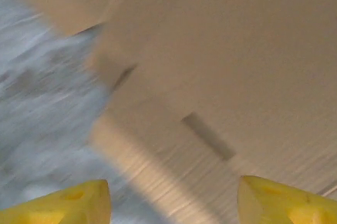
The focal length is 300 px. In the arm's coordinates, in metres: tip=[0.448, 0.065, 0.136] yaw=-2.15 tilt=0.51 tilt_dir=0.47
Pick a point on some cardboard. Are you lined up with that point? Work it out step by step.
Cardboard: pixel (270, 9)
Spot straight below the gripper: (249, 101)
Offset right in the picture ≈ 0.011 m
Offset up in the picture ≈ 0.058 m
Picture right, in the arm's axes = (cos(yaw), sin(yaw)) = (cos(-2.15), sin(-2.15)) = (-0.547, -0.837)
Picture up, in the arm's axes = (-sin(yaw), cos(yaw)) = (0.837, -0.547)
Move = offset right × picture right + offset up × picture up = 0.011 × (-0.547, -0.837) + 0.058 × (0.837, -0.547) = (0.043, -0.041) m
Goal = tip + move = (0.448, 0.065) + (0.043, -0.041) = (0.491, 0.024) m
Length of the move = √(0.043² + (-0.041)²) = 0.059 m
Lined up (within 0.02 m)? 0.059 ≥ 0.02, so no
